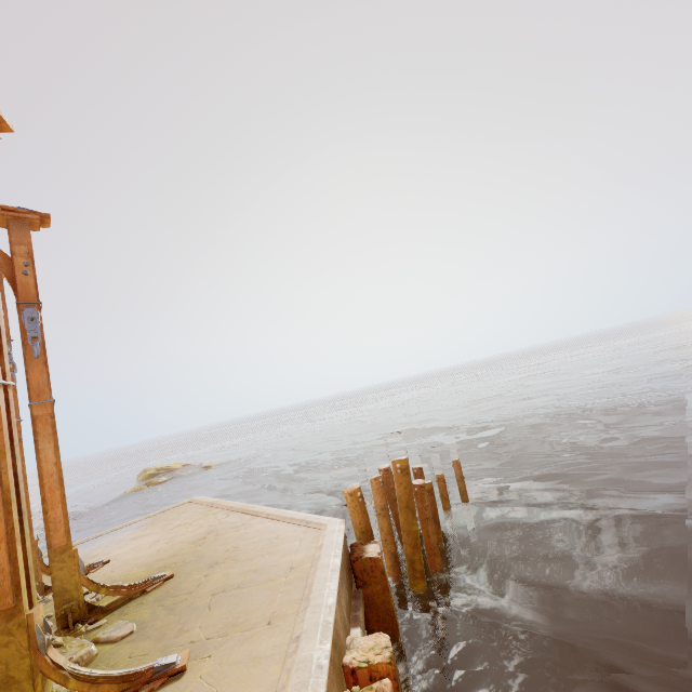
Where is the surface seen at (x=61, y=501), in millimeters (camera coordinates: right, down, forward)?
(-3250, 1770, 3947)

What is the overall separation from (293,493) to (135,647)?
14333mm

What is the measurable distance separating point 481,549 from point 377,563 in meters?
4.82

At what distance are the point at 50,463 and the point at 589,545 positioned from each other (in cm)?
937

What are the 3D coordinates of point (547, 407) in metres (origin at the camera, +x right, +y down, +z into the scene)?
(13.45, 4.07, 23.08)

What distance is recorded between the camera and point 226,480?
24.8 meters

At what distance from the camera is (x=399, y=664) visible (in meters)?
4.26

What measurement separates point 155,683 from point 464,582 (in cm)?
613

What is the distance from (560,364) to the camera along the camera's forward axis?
5628 cm

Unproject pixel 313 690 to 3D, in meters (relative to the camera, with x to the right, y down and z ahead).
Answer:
(-0.21, 2.18, 2.19)

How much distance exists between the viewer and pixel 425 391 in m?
71.8

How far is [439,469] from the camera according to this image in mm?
14883

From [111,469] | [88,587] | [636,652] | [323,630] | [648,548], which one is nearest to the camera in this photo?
[323,630]

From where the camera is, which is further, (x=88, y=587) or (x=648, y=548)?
(x=648, y=548)

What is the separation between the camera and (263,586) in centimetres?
370

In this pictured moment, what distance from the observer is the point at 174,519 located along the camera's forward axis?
744 centimetres

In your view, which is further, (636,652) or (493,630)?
(493,630)

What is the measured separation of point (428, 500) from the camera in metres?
6.16

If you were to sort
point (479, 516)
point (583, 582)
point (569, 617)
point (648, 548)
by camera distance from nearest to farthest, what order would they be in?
1. point (569, 617)
2. point (583, 582)
3. point (648, 548)
4. point (479, 516)

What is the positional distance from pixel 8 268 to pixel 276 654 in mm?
5127

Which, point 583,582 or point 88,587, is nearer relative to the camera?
point 88,587

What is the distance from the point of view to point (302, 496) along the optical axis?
15867 mm

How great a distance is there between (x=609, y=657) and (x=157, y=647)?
5.59 m
